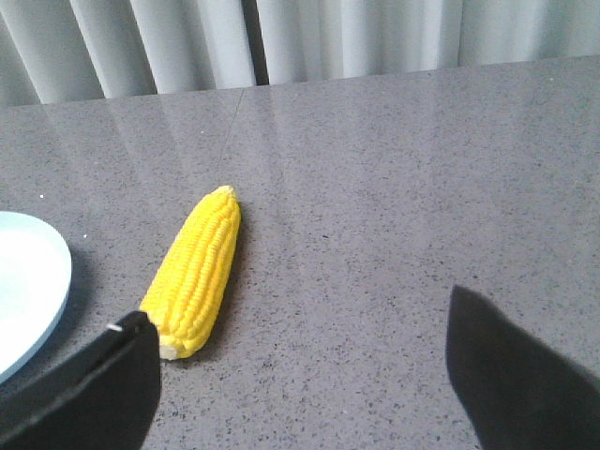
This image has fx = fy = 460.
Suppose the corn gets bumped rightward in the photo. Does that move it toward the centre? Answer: yes
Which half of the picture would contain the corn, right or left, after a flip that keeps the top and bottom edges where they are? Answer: right
